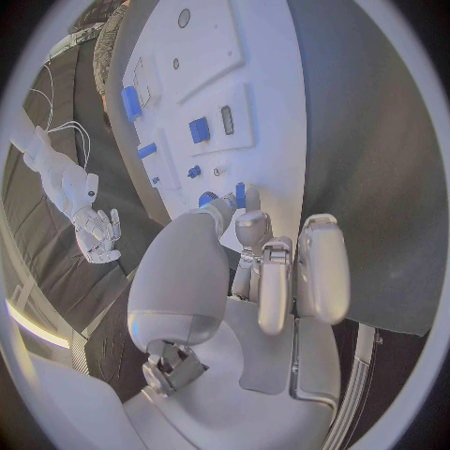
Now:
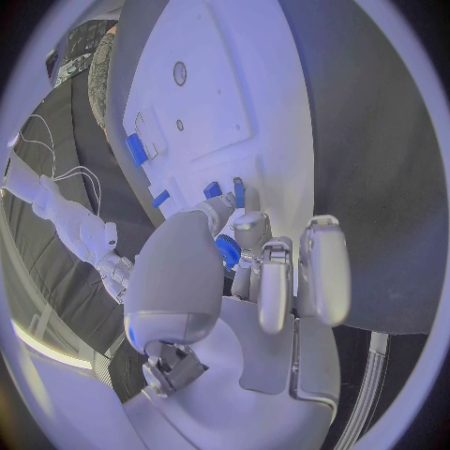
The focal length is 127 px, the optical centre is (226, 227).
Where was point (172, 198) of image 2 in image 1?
[158, 152]
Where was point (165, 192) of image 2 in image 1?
[152, 145]
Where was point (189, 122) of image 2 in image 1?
[185, 59]
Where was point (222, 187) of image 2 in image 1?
[209, 122]
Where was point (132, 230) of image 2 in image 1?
[119, 204]
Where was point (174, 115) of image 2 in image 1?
[172, 55]
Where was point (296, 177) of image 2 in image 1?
[286, 104]
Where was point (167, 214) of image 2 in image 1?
[151, 173]
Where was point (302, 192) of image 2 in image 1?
[292, 121]
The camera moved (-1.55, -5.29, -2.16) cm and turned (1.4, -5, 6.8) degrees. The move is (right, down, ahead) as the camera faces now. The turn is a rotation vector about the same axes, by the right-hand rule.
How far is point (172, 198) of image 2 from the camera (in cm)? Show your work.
In image 1: (158, 152)
Lens distortion: too large to triangulate
Estimated depth ≈ 26.1 cm
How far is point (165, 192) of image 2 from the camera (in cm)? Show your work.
In image 1: (152, 145)
Lens distortion: too large to triangulate
Estimated depth ≈ 25.0 cm
